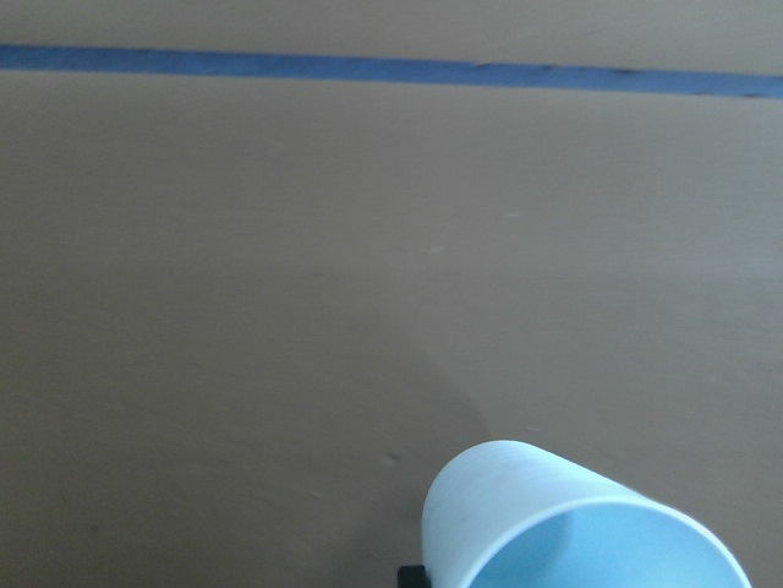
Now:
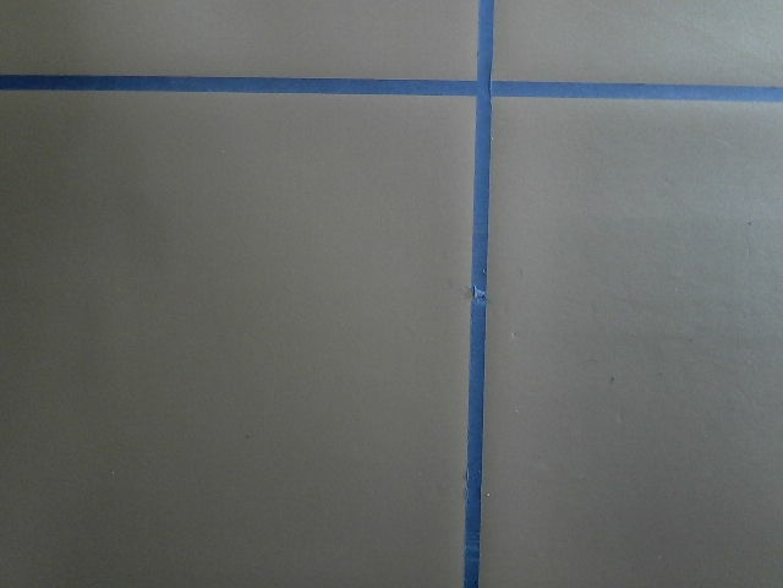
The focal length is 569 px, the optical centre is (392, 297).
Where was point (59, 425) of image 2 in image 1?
out of view
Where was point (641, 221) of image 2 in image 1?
[147, 270]
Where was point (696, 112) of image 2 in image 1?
[234, 98]
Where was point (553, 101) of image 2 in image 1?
[3, 78]
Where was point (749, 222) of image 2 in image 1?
[319, 272]
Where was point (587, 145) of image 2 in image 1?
[59, 149]
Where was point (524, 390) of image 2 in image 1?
out of view
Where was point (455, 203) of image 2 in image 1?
out of view
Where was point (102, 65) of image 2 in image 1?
out of view
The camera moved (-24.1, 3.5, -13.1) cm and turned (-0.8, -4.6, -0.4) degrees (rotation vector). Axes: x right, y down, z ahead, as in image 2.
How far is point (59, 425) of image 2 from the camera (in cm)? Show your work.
Match in image 1: out of view, so can't triangulate
Estimated depth ≈ 37.6 cm
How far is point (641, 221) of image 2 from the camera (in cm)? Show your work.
Match in image 1: (147, 270)
Lens distortion: small
Without the rotation = (147, 270) rotated by (0.8, 4.6, 0.4) degrees = (200, 261)
Shift in x = 200 − 641 = -441 px
Pixels from centre = 200 − 392 = -192 px
Depth = (focal length × move right − pixels from centre × move ahead) ÷ shift = (569 × (-24.1) − (-192) × (-13.1)) ÷ (-441) = (-13712.9 − 2515.2) ÷ (-441) = -16228.1 ÷ (-441) = 36.8 cm
